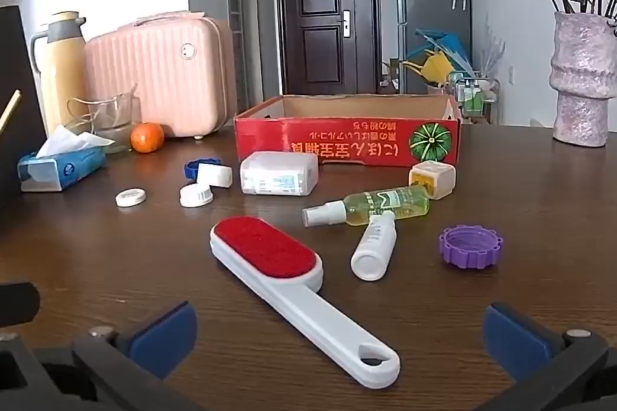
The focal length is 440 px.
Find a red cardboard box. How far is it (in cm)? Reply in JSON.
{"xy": [374, 130], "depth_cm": 58.9}
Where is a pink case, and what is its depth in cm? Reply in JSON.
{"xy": [177, 58], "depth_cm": 74.1}
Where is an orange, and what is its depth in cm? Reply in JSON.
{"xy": [148, 138], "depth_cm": 72.8}
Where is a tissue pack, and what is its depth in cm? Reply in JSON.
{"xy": [52, 172], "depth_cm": 56.3}
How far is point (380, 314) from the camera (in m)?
0.30
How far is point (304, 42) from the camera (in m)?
4.79
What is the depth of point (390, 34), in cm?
463.0
